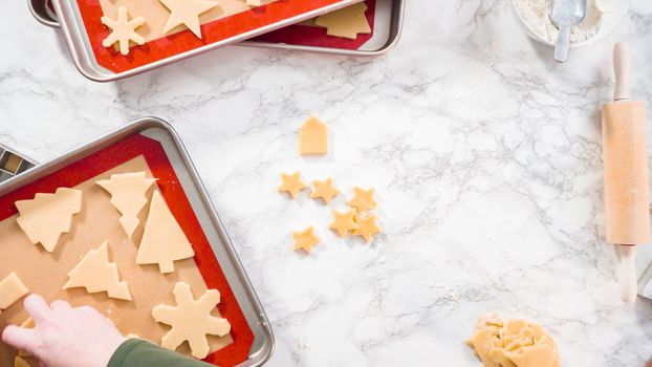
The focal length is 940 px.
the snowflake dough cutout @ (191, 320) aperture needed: 0.11 m
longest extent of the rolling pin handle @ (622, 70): 0.09 m
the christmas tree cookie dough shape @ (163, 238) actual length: 0.12 m
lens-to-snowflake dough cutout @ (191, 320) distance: 1.39 m
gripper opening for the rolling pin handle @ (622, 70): 0.02 m
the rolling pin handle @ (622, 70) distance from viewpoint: 1.43 m
